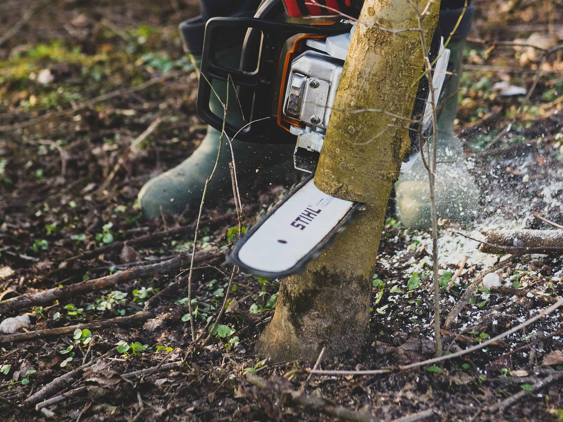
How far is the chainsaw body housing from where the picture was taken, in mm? ~1134 mm
